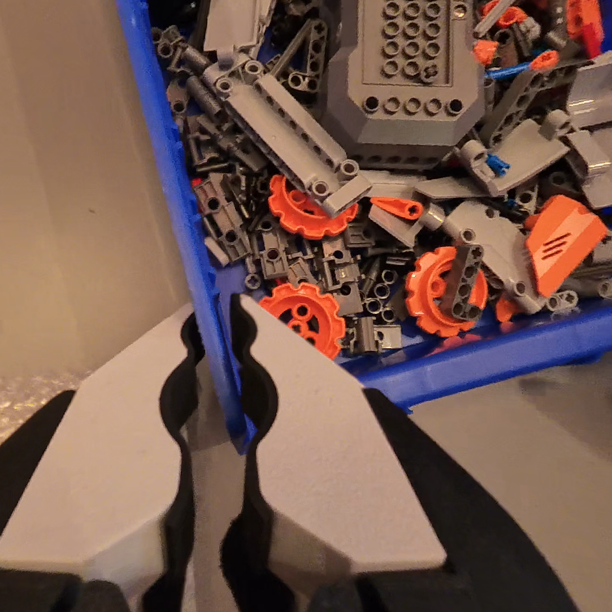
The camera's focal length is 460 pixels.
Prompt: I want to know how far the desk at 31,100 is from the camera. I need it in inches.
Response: 8 in

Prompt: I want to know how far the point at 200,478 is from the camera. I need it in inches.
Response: 8 in

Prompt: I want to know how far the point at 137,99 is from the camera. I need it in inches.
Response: 9 in

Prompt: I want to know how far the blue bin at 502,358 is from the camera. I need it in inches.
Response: 7 in

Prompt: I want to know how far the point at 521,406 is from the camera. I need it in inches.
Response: 10 in

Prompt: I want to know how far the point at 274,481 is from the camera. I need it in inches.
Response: 3 in

